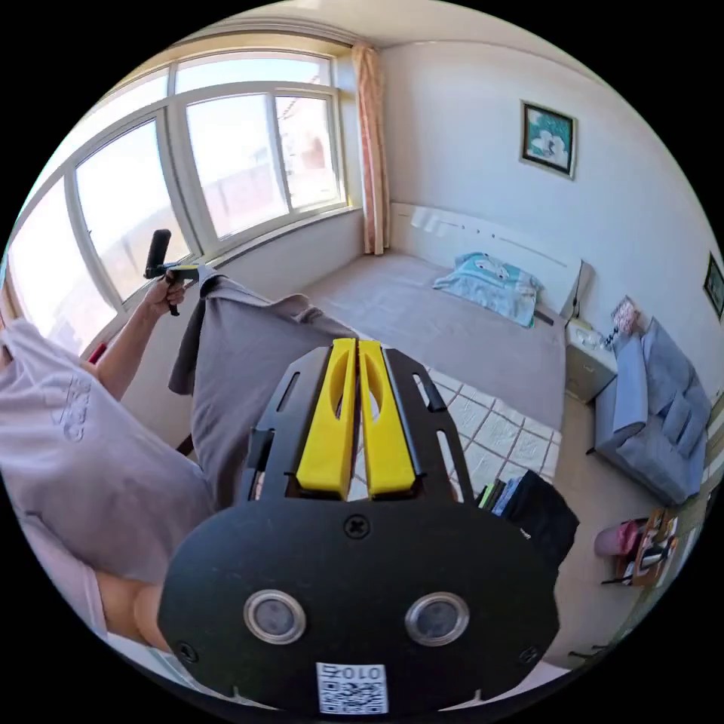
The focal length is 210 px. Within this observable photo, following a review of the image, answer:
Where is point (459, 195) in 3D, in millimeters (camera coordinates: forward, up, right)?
(1341, 1507, 848)

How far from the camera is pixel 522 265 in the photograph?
1.346m

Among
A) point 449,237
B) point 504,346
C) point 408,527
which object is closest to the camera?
point 408,527

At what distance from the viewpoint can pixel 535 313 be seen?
129.6 centimetres

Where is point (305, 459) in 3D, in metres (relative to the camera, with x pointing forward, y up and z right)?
(0.065, -0.030, -0.018)

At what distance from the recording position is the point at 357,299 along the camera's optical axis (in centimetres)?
147.2

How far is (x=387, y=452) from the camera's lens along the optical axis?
0.067 metres

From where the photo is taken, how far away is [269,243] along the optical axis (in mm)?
1272

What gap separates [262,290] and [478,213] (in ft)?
6.187

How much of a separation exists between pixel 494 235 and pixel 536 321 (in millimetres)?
806

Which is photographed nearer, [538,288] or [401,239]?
[538,288]

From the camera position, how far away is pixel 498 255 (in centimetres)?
143.1

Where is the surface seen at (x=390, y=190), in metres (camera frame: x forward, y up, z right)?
(1.635, 1.772, 0.281)

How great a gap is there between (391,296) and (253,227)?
120.8 cm

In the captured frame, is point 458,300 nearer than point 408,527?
No

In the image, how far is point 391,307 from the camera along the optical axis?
139.1 cm

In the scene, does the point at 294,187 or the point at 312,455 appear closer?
the point at 312,455

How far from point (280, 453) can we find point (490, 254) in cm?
208.7

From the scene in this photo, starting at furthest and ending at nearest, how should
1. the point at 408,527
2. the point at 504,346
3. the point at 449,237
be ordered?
1. the point at 449,237
2. the point at 504,346
3. the point at 408,527

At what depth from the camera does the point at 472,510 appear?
4.6 cm

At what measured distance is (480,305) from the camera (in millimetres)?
1366

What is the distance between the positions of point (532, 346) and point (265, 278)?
1.912 meters

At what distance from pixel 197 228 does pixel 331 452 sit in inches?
69.45
